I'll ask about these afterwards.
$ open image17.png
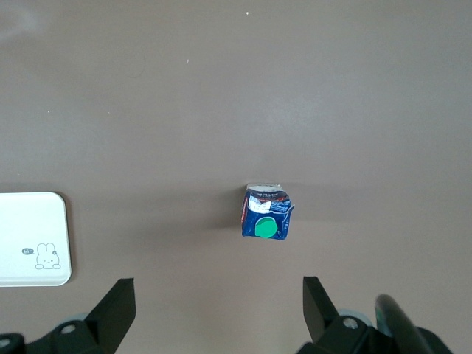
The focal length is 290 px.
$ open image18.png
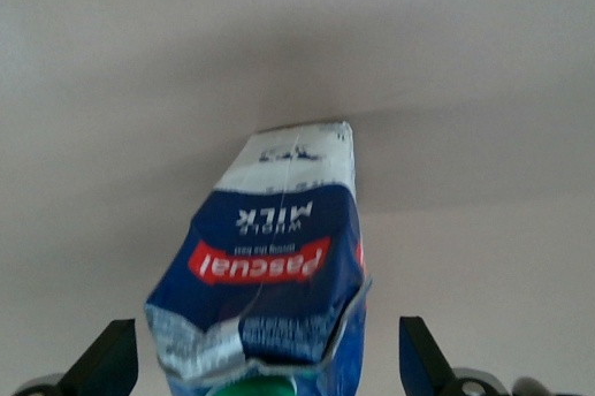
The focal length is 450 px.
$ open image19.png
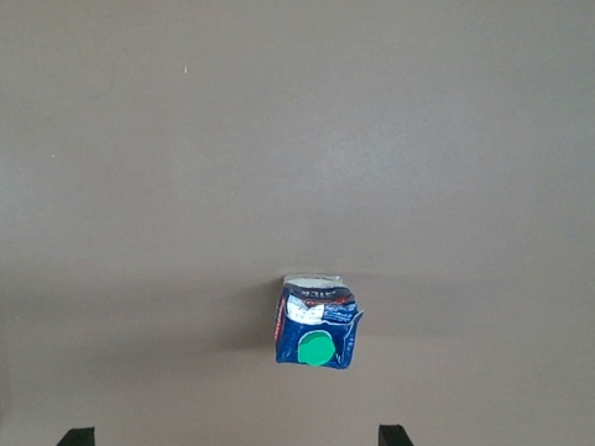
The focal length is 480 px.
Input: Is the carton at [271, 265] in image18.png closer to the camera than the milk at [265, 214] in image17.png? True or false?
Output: True
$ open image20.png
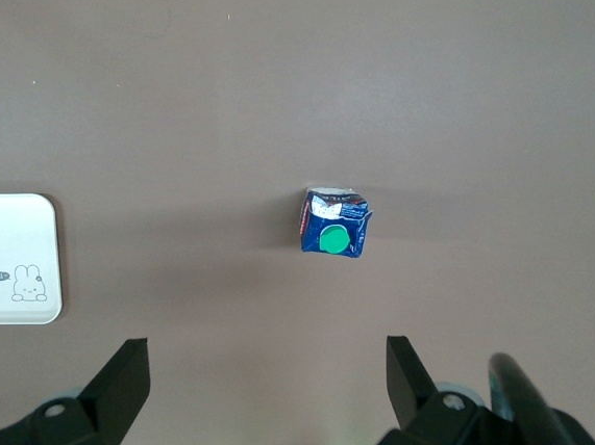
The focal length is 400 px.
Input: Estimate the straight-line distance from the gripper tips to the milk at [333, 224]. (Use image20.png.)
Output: 28.9 cm
